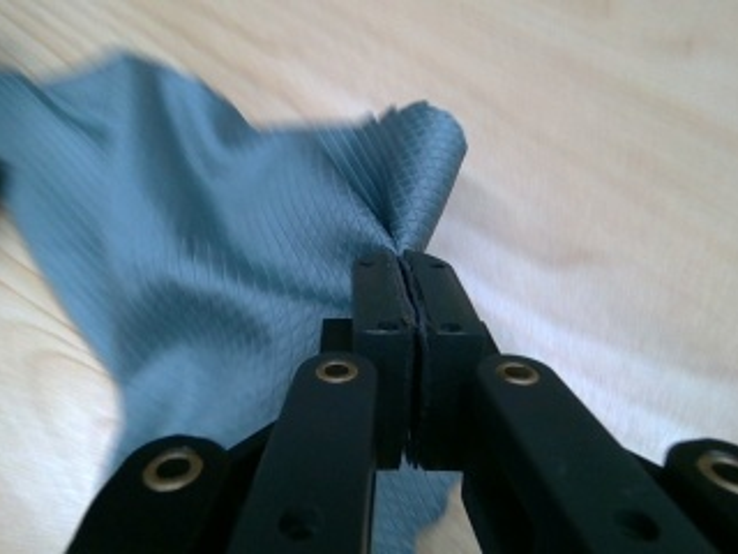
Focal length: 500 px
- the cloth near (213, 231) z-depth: 14 cm
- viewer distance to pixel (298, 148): 15 cm
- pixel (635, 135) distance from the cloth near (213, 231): 14 cm
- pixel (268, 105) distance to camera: 18 cm
